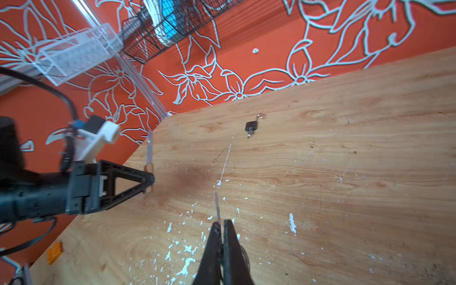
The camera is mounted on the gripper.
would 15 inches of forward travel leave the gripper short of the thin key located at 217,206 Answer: no
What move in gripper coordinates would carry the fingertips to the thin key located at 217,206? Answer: 0.3 inches left, 6.6 inches down, 6.4 inches forward
